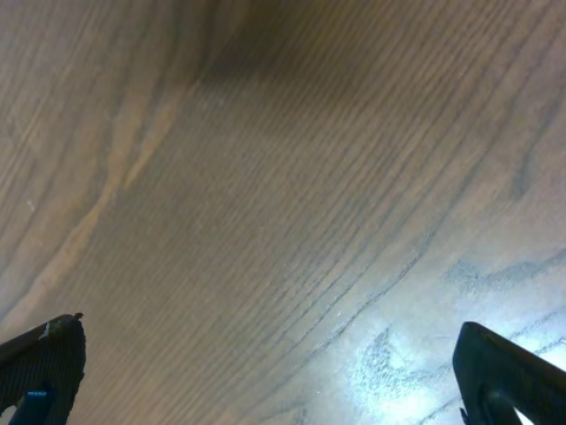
The point at (x=15, y=287) vs the point at (x=278, y=338): is the first one farther from the camera?
=> Yes
How far does the point at (x=241, y=169) lie from the point of view of this shot (m)? A rough figure will do. Just the number.
=> 0.23
Is the point at (x=212, y=91) at less than 0.17 m from the camera?
=> No
Which is nearer to us in this shot, the point at (x=435, y=38) or the point at (x=63, y=37)?
=> point at (x=435, y=38)
The point at (x=353, y=31) is how far from the camera (m)? A rough figure will do. Just the number.
=> 0.21
how far is it the point at (x=15, y=287) to the point at (x=435, y=38)
Answer in m. A rough figure will do. Just the number.
=> 0.33
